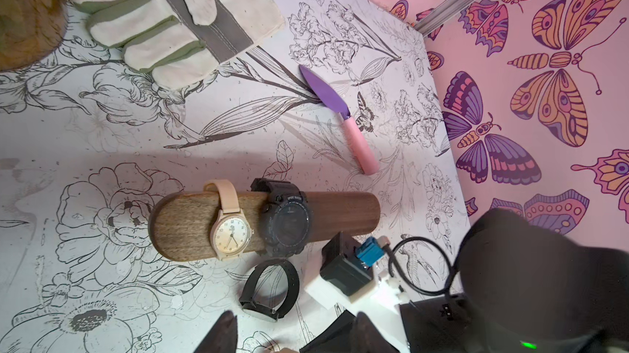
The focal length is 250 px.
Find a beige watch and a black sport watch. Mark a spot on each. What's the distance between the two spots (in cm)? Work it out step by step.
Beige watch: at (231, 232), depth ≈ 19.4 cm
Black sport watch: at (287, 215), depth ≈ 21.4 cm
Offset in the image plane ≈ 4.4 cm
Depth offset = 21.4 - 19.4 = 2.0 cm
Total distance = sqrt(offset in the image plane^2 + depth offset^2) = sqrt(4.4^2 + 2.0^2) = 4.8 cm
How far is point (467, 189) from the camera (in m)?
0.699
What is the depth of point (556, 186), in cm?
55.5
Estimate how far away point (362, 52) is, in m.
0.532
